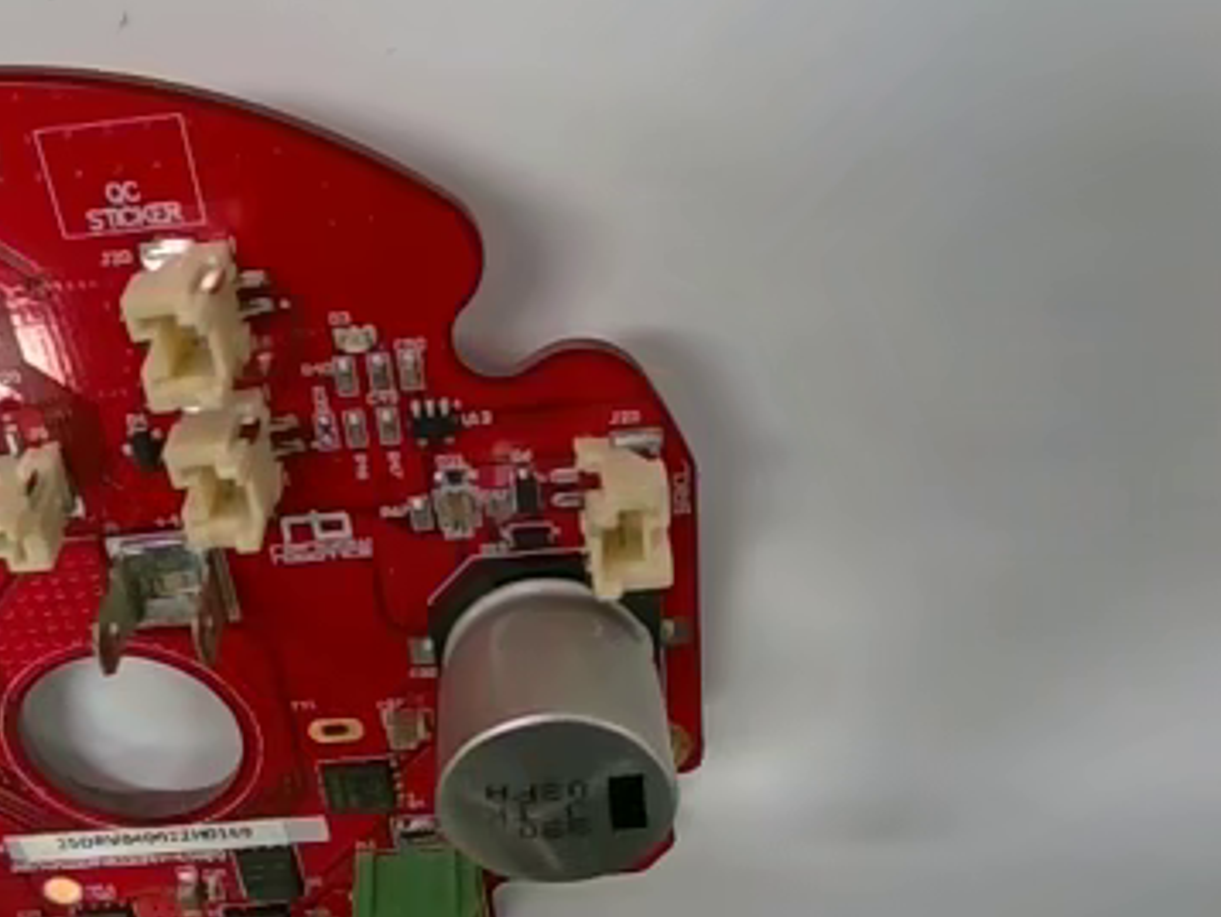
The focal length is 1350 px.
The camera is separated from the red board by eight centimetres.
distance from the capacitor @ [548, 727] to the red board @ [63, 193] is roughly five centimetres
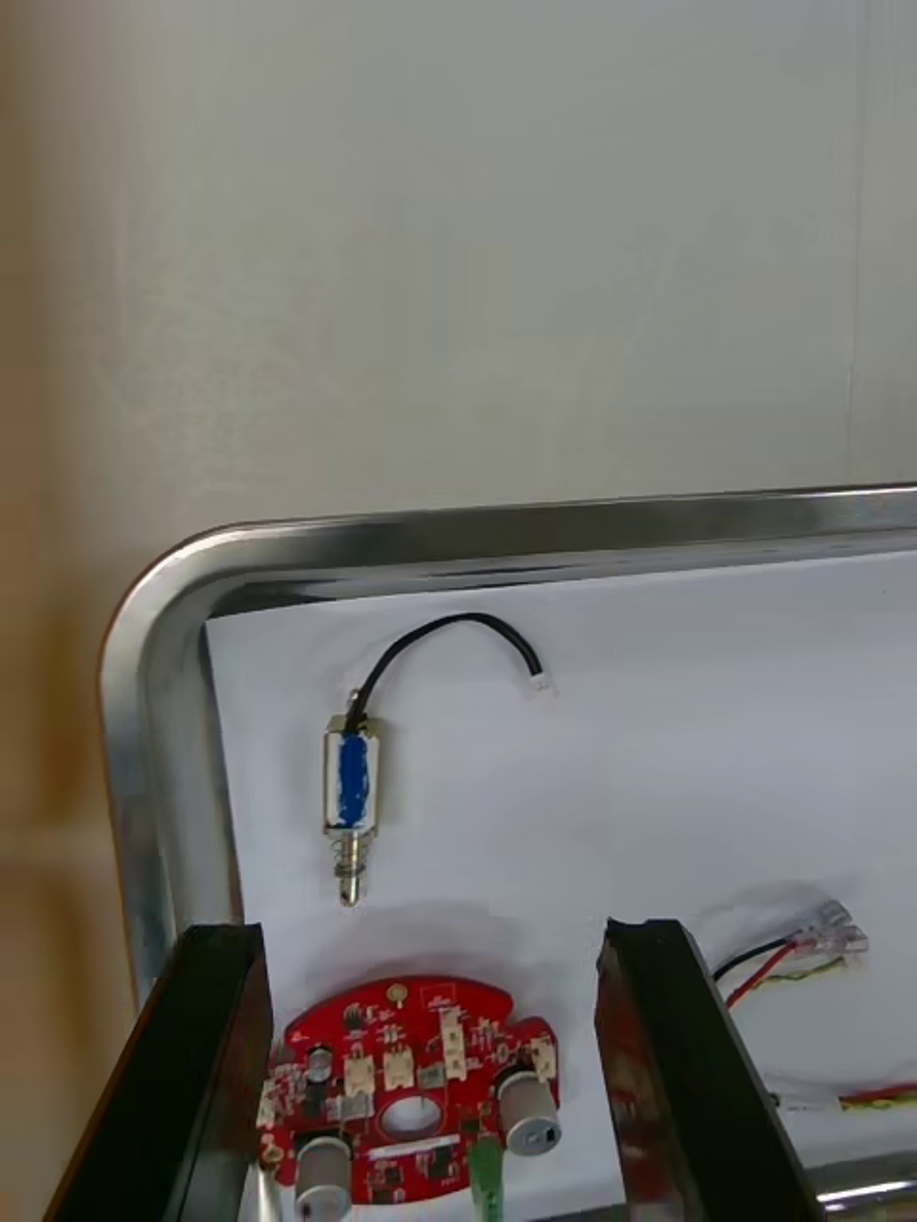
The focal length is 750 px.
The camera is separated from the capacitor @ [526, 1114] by twenty-one centimetres.
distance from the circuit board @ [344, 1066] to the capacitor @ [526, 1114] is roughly five centimetres
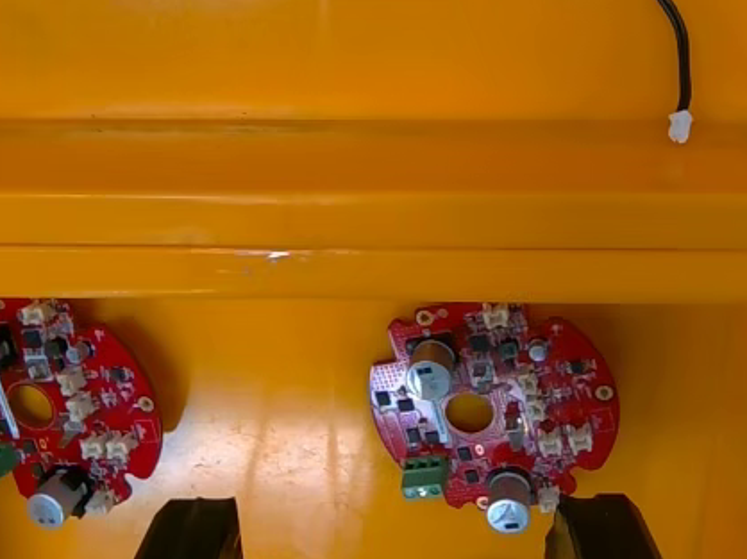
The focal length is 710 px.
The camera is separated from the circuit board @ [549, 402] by twenty-five centimetres.
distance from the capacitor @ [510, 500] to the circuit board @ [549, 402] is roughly four centimetres
